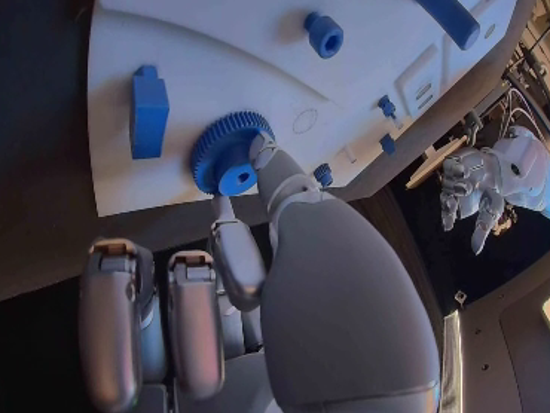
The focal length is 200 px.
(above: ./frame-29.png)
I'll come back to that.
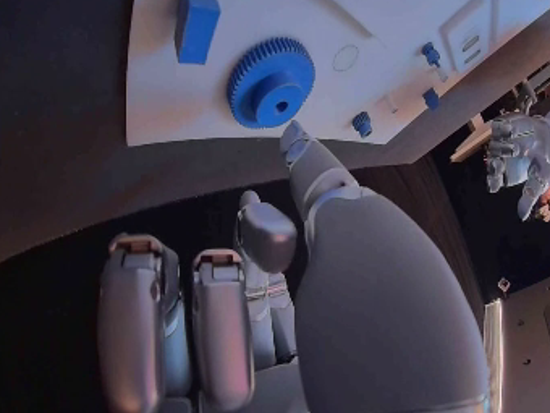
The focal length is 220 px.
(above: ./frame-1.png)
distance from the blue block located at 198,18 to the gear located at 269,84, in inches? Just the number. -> 2.5
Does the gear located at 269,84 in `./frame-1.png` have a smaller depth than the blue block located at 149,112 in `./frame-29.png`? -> No.
